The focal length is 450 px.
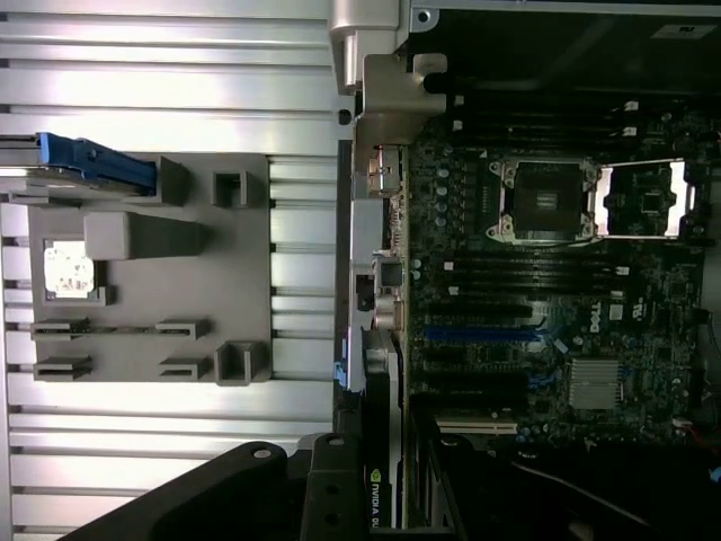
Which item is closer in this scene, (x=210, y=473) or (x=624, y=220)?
(x=210, y=473)

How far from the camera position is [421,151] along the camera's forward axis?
37.9cm

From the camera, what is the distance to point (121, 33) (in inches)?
15.37

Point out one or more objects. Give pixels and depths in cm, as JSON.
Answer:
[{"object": "gpu", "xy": [385, 495], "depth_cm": 13.8}]

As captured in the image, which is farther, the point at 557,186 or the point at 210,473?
the point at 557,186

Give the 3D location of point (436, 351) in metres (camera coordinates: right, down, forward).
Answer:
(0.068, 0.066, 0.392)

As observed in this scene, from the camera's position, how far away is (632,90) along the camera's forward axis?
0.368m

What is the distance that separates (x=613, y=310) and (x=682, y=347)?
72mm

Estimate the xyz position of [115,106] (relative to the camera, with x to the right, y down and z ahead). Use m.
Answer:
(-0.220, -0.153, 0.396)

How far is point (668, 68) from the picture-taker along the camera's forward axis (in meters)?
0.321

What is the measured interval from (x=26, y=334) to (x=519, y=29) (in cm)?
48.0

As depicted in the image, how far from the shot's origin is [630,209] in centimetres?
38.1

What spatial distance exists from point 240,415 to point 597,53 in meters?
0.414

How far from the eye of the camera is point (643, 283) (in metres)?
0.386

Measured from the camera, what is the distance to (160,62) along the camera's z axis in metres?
0.393

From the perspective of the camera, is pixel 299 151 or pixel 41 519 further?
pixel 41 519

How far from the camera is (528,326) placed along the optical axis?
0.388 meters

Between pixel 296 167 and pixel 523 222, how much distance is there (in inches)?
8.07
